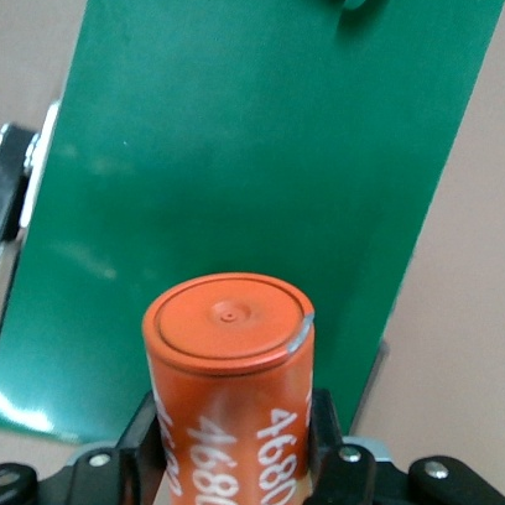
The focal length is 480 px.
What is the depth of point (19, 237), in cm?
19.8
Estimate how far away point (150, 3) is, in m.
0.17
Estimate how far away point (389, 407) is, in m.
0.29
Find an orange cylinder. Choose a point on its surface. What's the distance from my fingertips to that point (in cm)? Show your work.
Where the fingertips would meet: at (238, 415), depth ≈ 16.4 cm
Orange cylinder: at (232, 409), depth ≈ 11.5 cm
Ahead = object depth - fingertip depth = 11.5 - 16.4 = -4.9 cm
Right of the fingertips ≈ 0.1 cm
Down from the fingertips ≈ -2.0 cm
Straight-line distance = sqrt(ahead^2 + right^2 + down^2) = sqrt((-4.9)^2 + 0.1^2 + (-2.0)^2) = 5.3 cm
